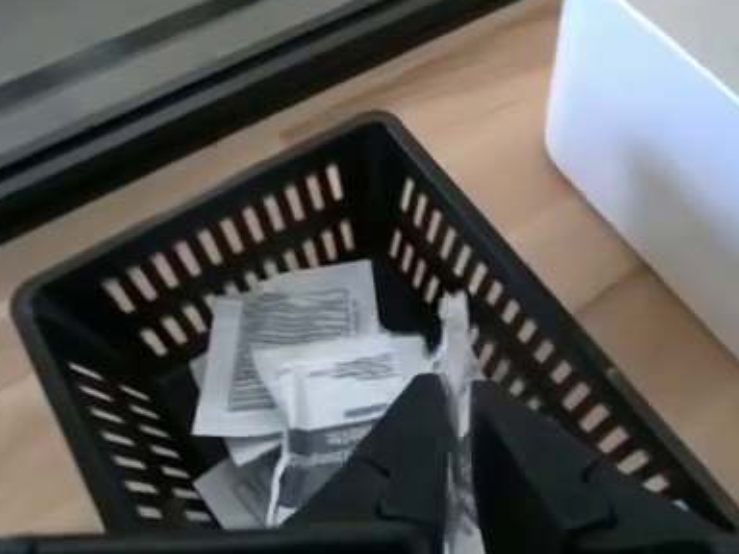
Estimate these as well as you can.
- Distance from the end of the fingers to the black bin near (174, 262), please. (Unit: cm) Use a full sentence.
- The Euclidean distance from the gripper fingertips to the black bin near (174, 262) is 10 centimeters.
